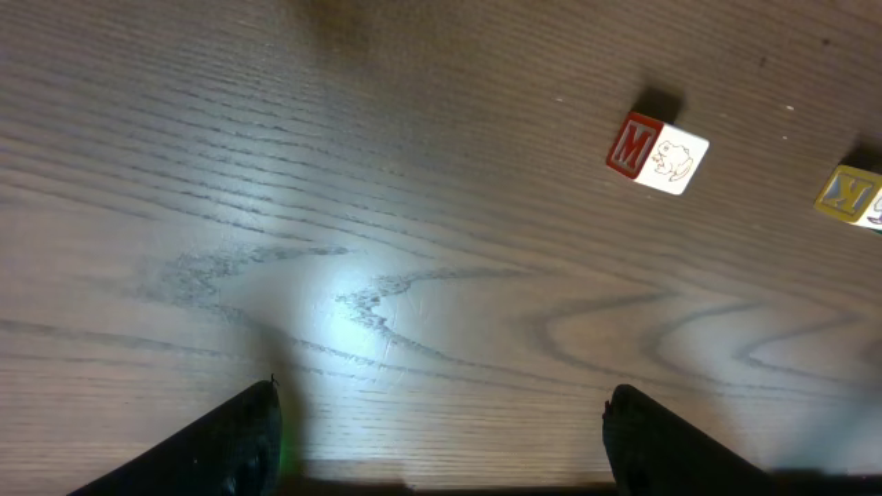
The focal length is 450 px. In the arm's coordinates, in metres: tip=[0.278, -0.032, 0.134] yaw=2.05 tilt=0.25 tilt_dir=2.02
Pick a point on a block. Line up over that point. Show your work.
Block: pixel (656, 153)
Spot straight below the gripper: (371, 188)
Gap right in the picture ≈ 0.133 m
Gap up in the picture ≈ 0.019 m
Picture right, in the arm's axes = (cos(yaw), sin(yaw)) = (cos(2.05), sin(2.05)) = (-0.461, 0.887)
Picture up, in the arm's axes = (-sin(yaw), cos(yaw)) = (-0.887, -0.461)
Move = gap right × picture right + gap up × picture up = 0.133 × (-0.461, 0.887) + 0.019 × (-0.887, -0.461) = (-0.078, 0.109) m
Goal = tip + move = (0.278, -0.032) + (-0.078, 0.109) = (0.200, 0.077) m
Distance to move = √((-0.078)² + 0.109²) = 0.134 m
Lined up to begin with (within 0.02 m)? 0.134 ≥ 0.02, so no
